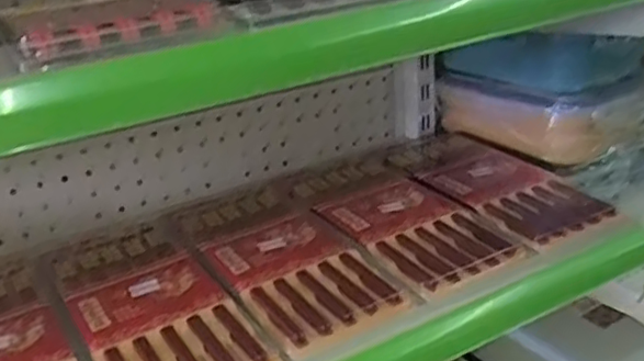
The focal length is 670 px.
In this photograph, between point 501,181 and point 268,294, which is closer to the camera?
point 268,294

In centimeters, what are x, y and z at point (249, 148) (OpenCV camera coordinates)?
(-8.4, -3.7, 78.0)

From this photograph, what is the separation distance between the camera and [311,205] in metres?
0.672

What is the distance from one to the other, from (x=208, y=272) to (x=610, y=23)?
421 mm

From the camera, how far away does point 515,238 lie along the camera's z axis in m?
0.590

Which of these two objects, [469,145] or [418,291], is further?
[469,145]

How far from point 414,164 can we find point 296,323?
299 millimetres

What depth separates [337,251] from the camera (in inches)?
23.00

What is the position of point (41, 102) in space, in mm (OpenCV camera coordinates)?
(-268, -74, 643)

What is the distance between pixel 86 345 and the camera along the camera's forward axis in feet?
1.616

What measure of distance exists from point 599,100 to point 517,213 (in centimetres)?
21.2

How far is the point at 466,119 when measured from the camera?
799 mm

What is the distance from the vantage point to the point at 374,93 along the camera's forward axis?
84.1cm

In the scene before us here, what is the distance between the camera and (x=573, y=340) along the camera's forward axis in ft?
3.453

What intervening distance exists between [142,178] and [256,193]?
12.9 centimetres

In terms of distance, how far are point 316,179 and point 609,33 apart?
321mm

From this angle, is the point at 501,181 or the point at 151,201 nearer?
the point at 501,181

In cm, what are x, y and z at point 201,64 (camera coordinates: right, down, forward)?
(-12.0, -11.6, 67.1)

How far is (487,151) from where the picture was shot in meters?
0.750

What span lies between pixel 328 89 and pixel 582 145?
0.957 ft

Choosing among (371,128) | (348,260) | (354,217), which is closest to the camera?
(348,260)

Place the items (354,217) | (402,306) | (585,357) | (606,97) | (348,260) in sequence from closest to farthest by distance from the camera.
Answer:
(402,306) < (348,260) < (354,217) < (606,97) < (585,357)

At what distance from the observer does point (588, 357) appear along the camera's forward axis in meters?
1.060
